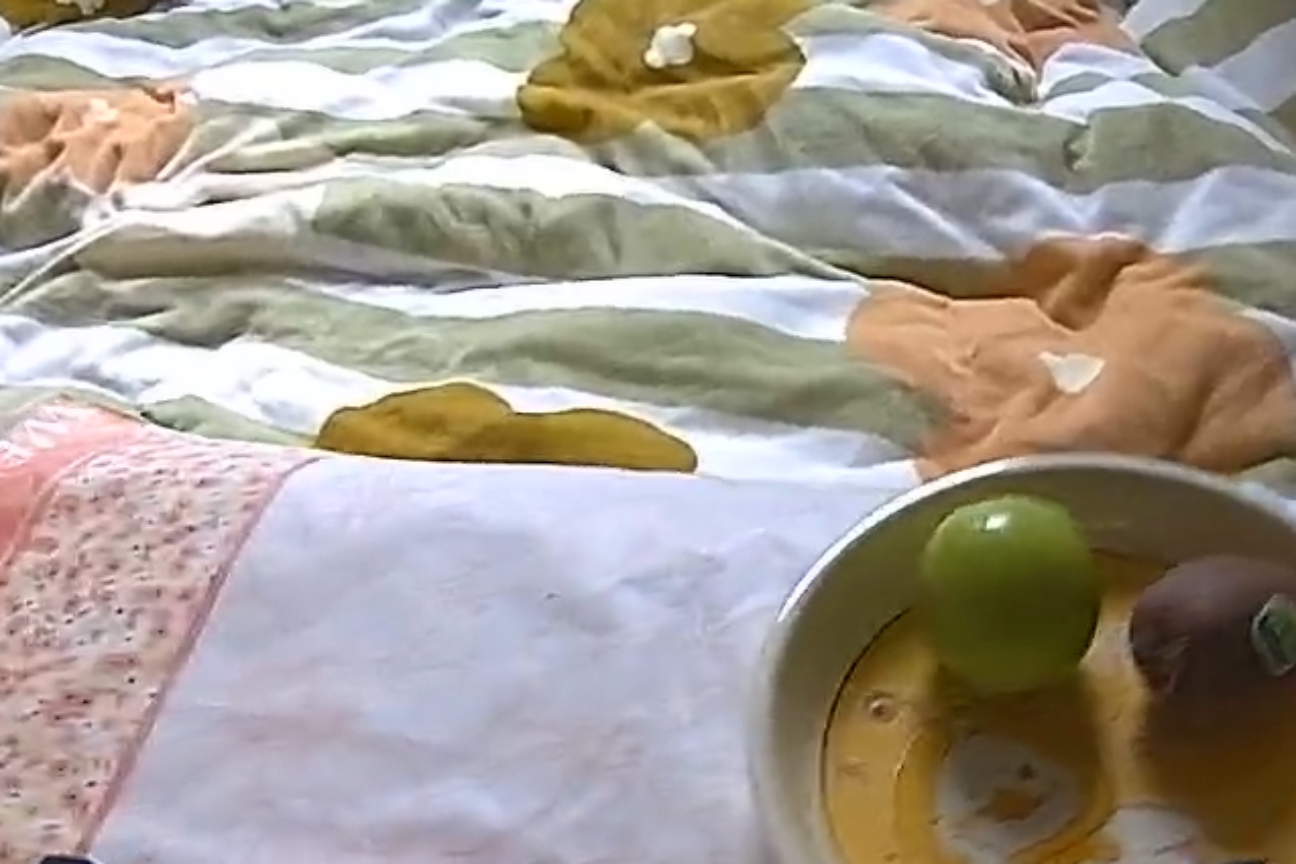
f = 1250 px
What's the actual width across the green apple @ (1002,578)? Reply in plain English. In reality, the green apple @ (1002,578) is 5.0 centimetres wide.
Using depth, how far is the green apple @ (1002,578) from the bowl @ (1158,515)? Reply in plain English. distance from the green apple @ (1002,578) to the bowl @ (1158,515) is roughly 7.8 centimetres
